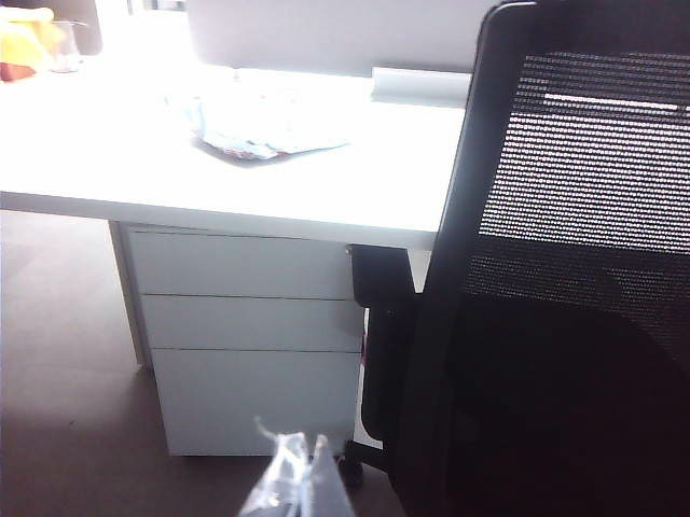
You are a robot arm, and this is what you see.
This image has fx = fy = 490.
the chair at (561, 280) depth (from camera) ... 47.1 cm
depth reading for the crumpled cloth at (260, 129) ... 69.0 cm
distance camera to the table at (217, 173) ... 63.1 cm
larger camera distance pixel (381, 480) or pixel (122, 141) ... pixel (381, 480)
pixel (636, 86) distance from lens ... 35.4 cm
pixel (119, 312) z distance from camera ... 157.5 cm
